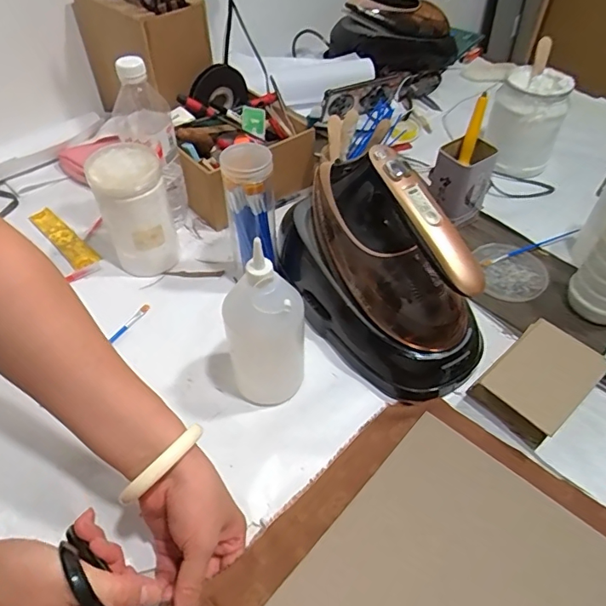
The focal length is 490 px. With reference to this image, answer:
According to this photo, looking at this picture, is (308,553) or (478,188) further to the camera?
(478,188)

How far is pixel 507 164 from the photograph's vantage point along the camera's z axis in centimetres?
83.7

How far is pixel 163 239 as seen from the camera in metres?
0.638

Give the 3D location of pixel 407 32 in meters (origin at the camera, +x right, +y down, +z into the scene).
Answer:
(0.224, -0.580, 1.042)

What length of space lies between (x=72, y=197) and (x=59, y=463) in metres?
0.458

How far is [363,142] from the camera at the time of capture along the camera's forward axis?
30.24 inches

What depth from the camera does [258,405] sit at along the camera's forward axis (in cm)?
53.6

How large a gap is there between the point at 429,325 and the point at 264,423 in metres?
0.206

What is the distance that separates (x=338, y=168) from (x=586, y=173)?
517 millimetres

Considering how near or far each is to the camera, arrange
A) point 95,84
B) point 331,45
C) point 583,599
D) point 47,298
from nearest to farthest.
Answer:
1. point 47,298
2. point 583,599
3. point 95,84
4. point 331,45

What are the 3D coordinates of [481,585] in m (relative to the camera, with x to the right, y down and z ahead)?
(0.157, 0.248, 0.426)

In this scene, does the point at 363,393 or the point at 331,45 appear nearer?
the point at 363,393

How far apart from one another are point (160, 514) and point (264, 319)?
0.595 feet

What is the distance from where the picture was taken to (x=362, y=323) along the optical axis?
54.5cm

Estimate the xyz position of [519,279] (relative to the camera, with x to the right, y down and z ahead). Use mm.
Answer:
(305, -33, 683)

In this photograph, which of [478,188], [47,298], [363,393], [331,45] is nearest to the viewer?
[47,298]

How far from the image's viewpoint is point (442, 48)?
1.013 m

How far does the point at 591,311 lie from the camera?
0.628 m

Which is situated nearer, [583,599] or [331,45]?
[583,599]

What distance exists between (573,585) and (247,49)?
845 mm

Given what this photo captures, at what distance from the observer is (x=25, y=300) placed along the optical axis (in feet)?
1.192

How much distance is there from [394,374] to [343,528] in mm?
168

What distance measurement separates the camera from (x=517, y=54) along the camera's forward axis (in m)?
1.527
